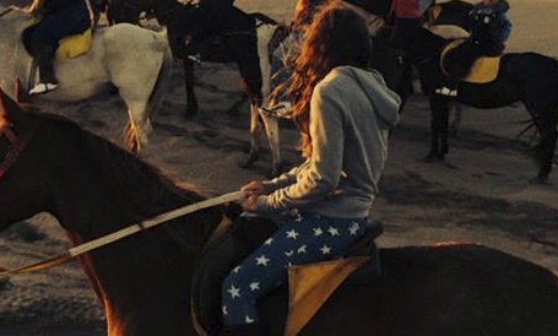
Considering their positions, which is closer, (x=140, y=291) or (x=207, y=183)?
(x=140, y=291)

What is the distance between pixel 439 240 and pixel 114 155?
7472 millimetres

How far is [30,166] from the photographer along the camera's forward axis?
4.47 m

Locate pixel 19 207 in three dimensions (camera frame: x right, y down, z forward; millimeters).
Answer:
(-1243, 193, 4491)

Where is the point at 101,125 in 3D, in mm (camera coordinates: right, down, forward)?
(-2975, -704, 15741)

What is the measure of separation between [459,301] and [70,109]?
514 inches

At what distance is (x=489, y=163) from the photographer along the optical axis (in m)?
16.0

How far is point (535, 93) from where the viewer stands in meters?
15.3

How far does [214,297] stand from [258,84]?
36.4ft

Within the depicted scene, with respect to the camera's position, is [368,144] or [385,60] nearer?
[368,144]

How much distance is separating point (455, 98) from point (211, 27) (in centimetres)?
420

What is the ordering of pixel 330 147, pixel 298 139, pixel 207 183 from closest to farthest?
pixel 330 147 → pixel 207 183 → pixel 298 139

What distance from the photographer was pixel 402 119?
60.9ft

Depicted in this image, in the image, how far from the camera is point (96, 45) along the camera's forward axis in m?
13.1

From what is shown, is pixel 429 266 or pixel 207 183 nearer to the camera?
pixel 429 266

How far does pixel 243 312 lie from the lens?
4.29 meters

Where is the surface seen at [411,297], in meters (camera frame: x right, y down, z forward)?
(0.59, 0.58, 4.36)

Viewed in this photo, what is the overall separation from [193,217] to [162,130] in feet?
37.2

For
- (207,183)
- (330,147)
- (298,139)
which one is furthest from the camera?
(298,139)

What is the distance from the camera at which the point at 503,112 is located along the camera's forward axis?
63.9 ft

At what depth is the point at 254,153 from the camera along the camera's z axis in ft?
47.8

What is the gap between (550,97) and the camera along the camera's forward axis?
49.8 feet

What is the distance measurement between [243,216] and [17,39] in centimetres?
946
